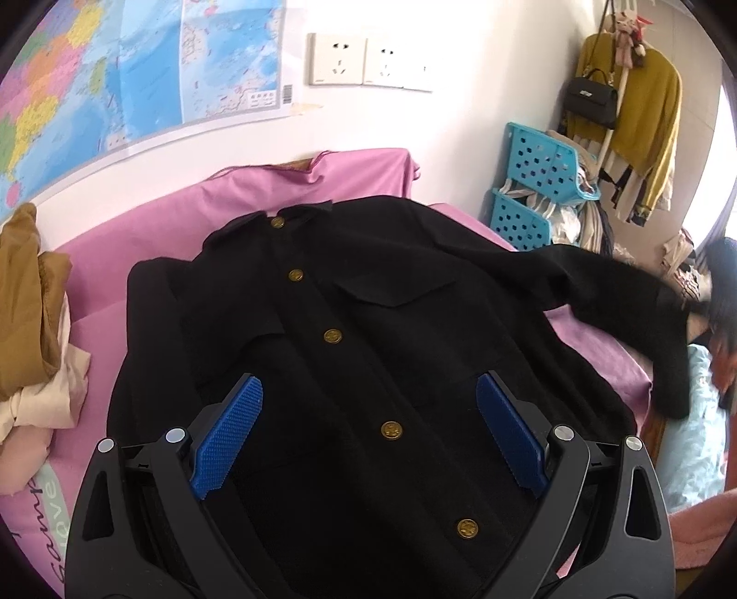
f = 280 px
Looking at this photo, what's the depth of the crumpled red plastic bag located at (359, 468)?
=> Not in the image
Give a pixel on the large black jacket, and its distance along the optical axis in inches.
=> (369, 323), 9.1 inches
